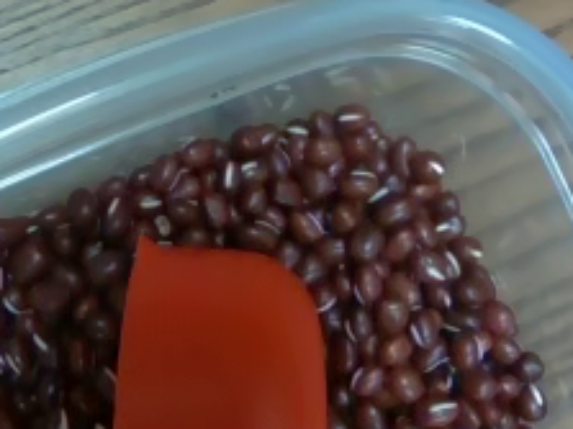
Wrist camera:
[request] What's the depth of pixel (70,396) in this frame in centimetres?
[reply] Somewhere near 14.5cm.
[request] What's the depth of pixel (283,73) in this frame in centimetres?
[reply] Somewhere near 14.3cm.
[request] What's the depth of pixel (296,191) in this frame in centimetres?
[reply] Somewhere near 16.4cm.
